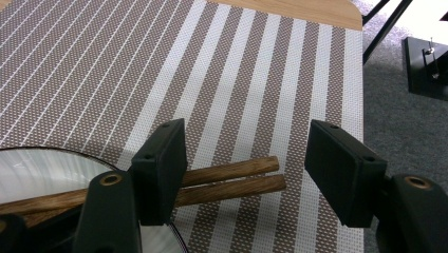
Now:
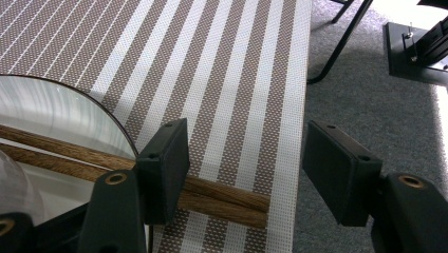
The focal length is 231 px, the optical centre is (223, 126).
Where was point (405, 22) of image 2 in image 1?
[425, 37]
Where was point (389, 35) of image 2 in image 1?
[408, 50]
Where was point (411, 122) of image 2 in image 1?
[432, 143]
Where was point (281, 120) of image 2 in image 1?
hidden
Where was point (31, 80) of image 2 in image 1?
[65, 152]
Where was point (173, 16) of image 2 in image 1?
[213, 58]
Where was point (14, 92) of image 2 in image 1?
[45, 162]
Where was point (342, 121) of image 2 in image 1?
hidden
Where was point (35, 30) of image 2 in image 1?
[64, 72]
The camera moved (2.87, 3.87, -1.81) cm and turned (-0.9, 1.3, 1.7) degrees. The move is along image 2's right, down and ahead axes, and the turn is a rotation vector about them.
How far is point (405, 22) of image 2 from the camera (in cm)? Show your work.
Same point in image 1: (425, 37)
Lens distortion: small
Without the rotation = (425, 37) rotated by (0.9, -1.3, -1.7) degrees = (414, 29)
Disparity in x = 414 − 405 = 9 px, too small to triangulate
Estimated depth ≈ 108.1 cm
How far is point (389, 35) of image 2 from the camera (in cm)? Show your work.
Same point in image 1: (408, 50)
Lens distortion: small
Without the rotation = (408, 50) rotated by (0.9, -1.3, -1.7) degrees = (398, 42)
Disparity in x = 398 − 389 = 9 px, too small to triangulate
Estimated depth ≈ 102.2 cm
